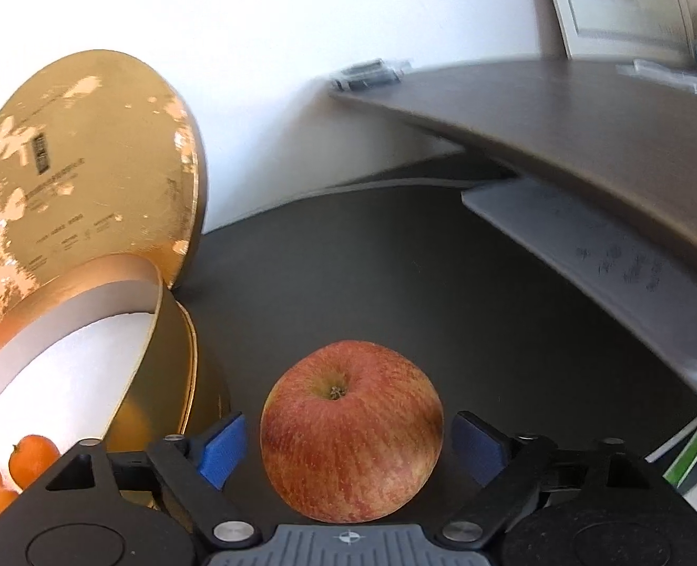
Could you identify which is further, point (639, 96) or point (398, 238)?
point (398, 238)

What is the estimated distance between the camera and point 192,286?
0.39m

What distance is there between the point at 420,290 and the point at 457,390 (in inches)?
3.86

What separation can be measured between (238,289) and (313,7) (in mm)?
356

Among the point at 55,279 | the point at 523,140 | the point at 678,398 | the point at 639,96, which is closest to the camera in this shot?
the point at 523,140

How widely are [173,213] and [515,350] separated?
31.9cm

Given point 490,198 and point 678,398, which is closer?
point 678,398

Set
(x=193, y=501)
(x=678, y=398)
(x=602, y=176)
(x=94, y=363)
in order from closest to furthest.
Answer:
(x=193, y=501) < (x=602, y=176) < (x=678, y=398) < (x=94, y=363)

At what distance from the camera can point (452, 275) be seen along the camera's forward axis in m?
0.29

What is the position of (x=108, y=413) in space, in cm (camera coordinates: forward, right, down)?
(23.5, -17.7, 9.1)

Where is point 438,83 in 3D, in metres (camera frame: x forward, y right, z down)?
(0.307, 0.078, -0.178)

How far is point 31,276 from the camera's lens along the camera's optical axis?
342 mm

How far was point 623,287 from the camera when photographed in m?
0.23

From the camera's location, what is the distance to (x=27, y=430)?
240 millimetres

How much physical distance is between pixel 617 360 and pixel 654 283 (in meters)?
0.09

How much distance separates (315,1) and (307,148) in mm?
201

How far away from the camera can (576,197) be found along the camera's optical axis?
0.11m

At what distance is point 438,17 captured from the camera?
0.43 metres

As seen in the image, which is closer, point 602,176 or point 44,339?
point 602,176

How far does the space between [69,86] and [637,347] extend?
565 mm

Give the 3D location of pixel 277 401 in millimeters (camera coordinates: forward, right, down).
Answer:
(126, -24, 40)

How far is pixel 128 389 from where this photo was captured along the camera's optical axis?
14.2 cm

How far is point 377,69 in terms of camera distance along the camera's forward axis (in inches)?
14.77
